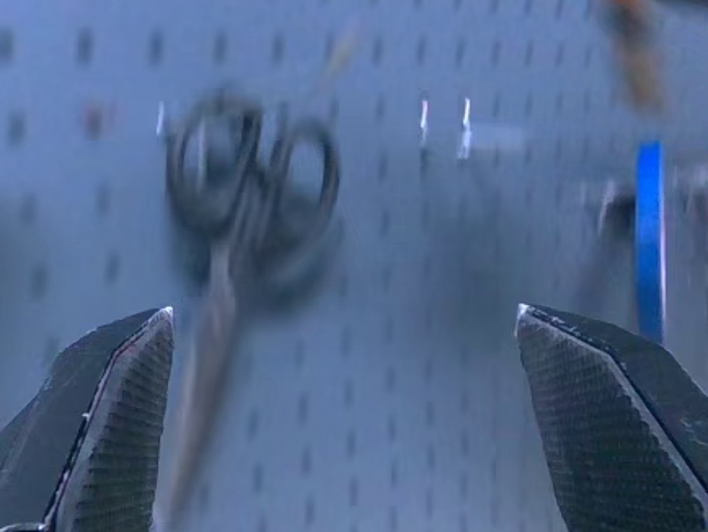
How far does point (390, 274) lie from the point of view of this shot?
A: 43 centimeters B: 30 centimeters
B
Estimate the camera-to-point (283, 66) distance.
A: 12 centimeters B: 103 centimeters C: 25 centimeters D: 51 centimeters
C
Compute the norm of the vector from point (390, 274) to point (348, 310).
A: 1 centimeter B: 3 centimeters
B
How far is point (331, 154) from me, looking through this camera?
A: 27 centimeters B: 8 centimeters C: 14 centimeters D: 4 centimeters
A
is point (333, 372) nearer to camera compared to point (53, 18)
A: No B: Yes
A
